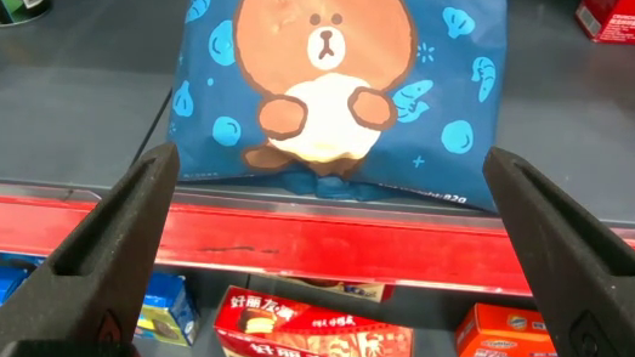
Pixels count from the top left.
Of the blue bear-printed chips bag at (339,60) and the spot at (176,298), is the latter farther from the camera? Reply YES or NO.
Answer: YES
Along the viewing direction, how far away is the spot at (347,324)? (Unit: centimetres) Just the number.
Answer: 49.8
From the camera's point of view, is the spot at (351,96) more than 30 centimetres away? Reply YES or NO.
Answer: NO
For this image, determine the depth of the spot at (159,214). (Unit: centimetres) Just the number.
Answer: 10.3
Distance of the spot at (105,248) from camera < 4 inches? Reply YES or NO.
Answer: YES
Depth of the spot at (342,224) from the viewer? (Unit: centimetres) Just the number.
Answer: 23.2
